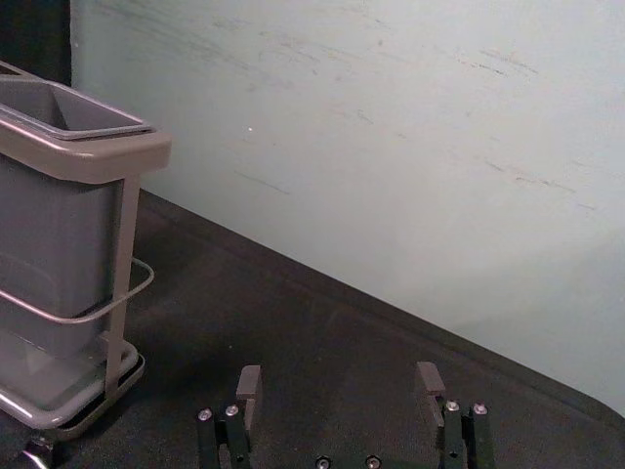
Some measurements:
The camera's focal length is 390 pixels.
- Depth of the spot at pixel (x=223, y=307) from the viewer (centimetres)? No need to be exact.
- Around 34 cm
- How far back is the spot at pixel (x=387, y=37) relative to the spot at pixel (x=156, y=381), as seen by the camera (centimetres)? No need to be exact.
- Around 35 cm
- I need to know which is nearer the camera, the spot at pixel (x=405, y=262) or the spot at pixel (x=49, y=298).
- The spot at pixel (x=49, y=298)
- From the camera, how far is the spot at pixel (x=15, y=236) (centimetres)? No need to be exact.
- Around 16 cm
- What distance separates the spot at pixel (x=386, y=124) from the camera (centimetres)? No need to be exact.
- Around 65 cm
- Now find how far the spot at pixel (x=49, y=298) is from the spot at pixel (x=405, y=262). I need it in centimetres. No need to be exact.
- Around 63 cm
